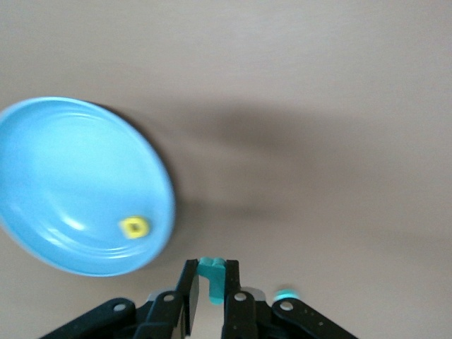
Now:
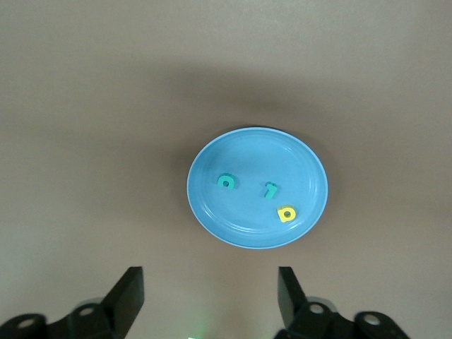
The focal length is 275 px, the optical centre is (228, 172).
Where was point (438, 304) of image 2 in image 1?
out of view
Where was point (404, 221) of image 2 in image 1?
[297, 240]
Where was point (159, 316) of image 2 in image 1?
out of view
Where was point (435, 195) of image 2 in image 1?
[331, 202]
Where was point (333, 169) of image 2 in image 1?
[186, 163]
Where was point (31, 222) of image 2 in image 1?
out of view
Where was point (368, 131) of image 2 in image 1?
[221, 107]
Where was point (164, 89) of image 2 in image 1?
out of view
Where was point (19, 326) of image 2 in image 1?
on the gripper
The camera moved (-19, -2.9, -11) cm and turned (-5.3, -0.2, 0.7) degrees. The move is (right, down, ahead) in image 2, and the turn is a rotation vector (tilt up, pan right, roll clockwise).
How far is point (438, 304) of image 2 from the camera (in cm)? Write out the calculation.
Same point in image 1: out of view, so can't triangulate
Estimated depth ≈ 48.0 cm
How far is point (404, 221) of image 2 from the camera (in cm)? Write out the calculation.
Same point in image 1: (297, 240)
Lens distortion: small
Without the rotation = (297, 240) rotated by (5.3, 0.2, -0.7) degrees = (297, 213)
Disparity in x = 297 − 404 = -107 px
Pixels from centre = 297 − 228 = 69 px
Depth = (focal length × move right − pixels from centre × move ahead) / disparity = (275 × (-19) − 69 × (-11)) / (-107) = (-5225 − (-759)) / (-107) = -4466 / (-107) = 41.7 cm
